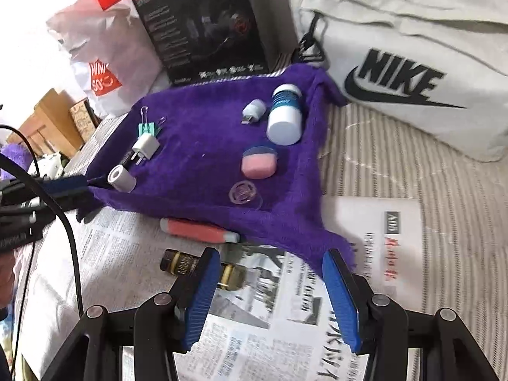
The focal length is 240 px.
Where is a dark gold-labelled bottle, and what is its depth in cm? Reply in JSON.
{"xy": [181, 263], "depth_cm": 20.0}
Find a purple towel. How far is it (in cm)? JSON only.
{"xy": [208, 162], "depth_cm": 27.3}
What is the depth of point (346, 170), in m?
0.229
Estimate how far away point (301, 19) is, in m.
0.230
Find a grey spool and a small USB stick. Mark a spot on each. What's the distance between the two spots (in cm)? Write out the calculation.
Grey spool: at (123, 179), depth ≈ 26.4 cm
Small USB stick: at (254, 110), depth ≈ 28.0 cm
Offset across the image ≈ 19.0 cm
Depth offset = 28.0 - 26.4 = 1.6 cm
Distance = √(offset across the image² + depth offset²) = √(19.0² + 1.6²) = 19.1 cm
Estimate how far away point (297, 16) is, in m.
0.234
